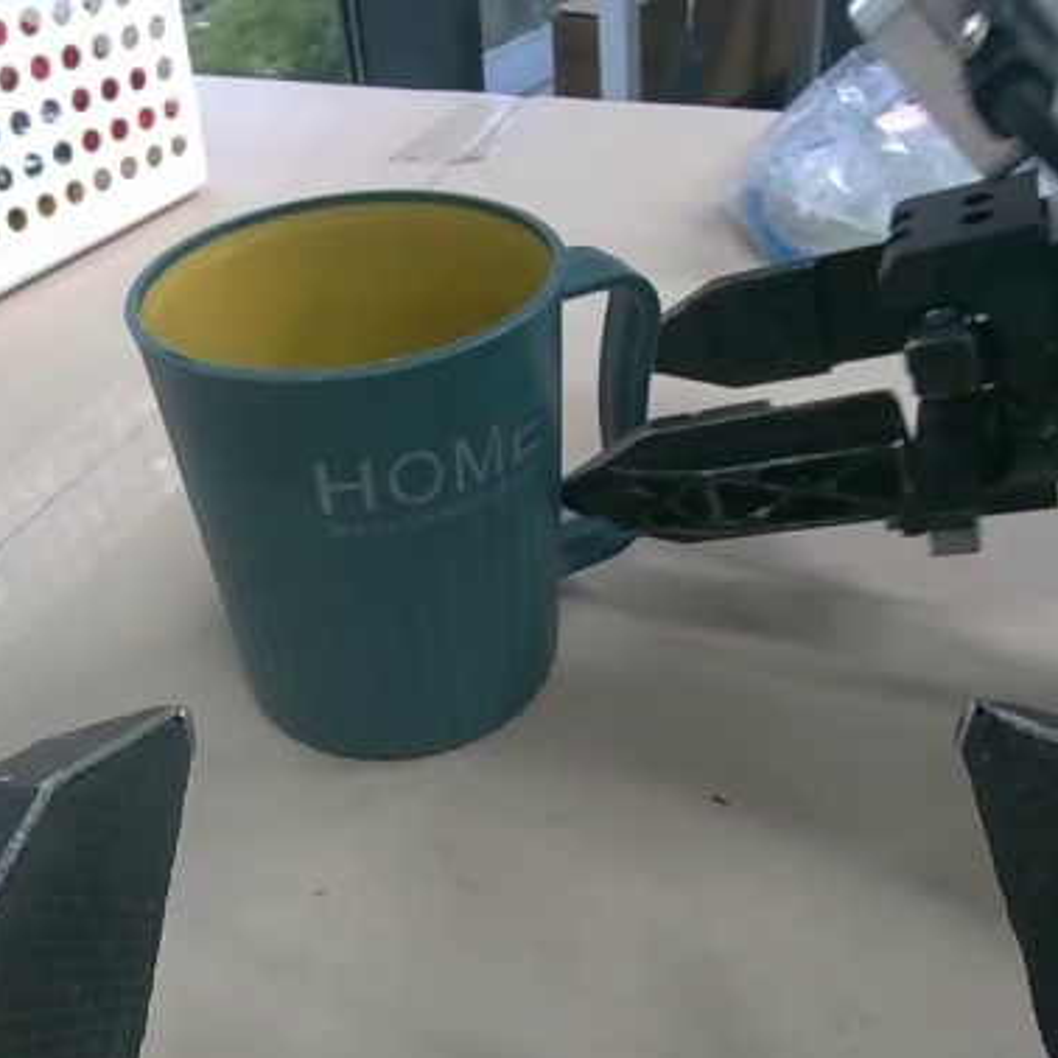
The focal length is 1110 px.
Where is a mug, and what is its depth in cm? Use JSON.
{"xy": [379, 508], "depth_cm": 19.2}
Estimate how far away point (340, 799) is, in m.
0.224
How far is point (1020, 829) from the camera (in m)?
0.091
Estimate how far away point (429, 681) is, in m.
0.218
